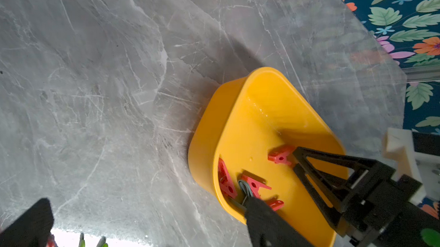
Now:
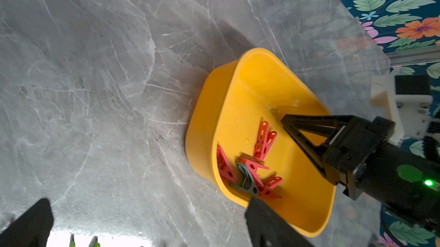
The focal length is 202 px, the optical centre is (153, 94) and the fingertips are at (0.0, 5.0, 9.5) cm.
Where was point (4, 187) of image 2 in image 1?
[22, 184]
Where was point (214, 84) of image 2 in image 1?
[221, 99]
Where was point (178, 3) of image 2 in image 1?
[190, 15]
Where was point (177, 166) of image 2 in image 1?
[184, 174]
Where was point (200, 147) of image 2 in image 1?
[203, 159]
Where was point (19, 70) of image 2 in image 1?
[41, 76]
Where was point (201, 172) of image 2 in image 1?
[202, 184]
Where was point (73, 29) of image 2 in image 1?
[92, 39]
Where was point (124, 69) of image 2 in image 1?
[137, 78]
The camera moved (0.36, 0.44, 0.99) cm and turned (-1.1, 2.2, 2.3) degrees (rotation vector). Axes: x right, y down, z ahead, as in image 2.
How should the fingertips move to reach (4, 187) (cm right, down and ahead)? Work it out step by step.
In image 1: (22, 184)
Lens distortion: small
Corrected for the turn = (22, 184) rotated by (1.1, -2.2, -2.3) degrees = (16, 187)
Shift in x = 16 − 4 = 12 px
Pixels from centre = 16 − 153 = -137 px
Depth = (focal length × move right − pixels from centre × move ahead) ÷ shift = (202 × 0.36 − (-137) × 0.99) ÷ 12 = (72.72 − (-135.63)) ÷ 12 = 208.35 ÷ 12 = 17.4 cm
Right of the camera ≈ -12.9 cm
Down from the camera ≈ 7.5 cm
Offset = (right, down, depth) − fingertips = (-12.9, 7.5, 17.4) − (0.0, 5.0, 9.5) = (-12.9, 2.5, 7.9) cm
If I closed now, would that point be between the fingertips? no
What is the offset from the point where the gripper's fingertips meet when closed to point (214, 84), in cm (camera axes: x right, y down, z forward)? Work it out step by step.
In image 1: (221, 99)
Lens distortion: small
Corrected for the turn = (221, 99) rotated by (1.1, -2.2, -2.3) degrees = (213, 93)
Shift in y = 93 − 84 = 9 px, too small to triangulate
Depth ≈ 23.4 cm
Right of the camera = (x − centre x) × depth ÷ focal length = (214 − 153) × 23.4 ÷ 202 = 7.1 cm
Down from the camera = (y − centre y) × depth ÷ focal length = (84 − 94) × 23.4 ÷ 202 = -1.2 cm
Offset = (right, down, depth) − fingertips = (7.1, -1.2, 23.4) − (0.0, 5.0, 9.5) = (7.1, -6.2, 13.9) cm
If I closed now, would that point be between the fingertips? no
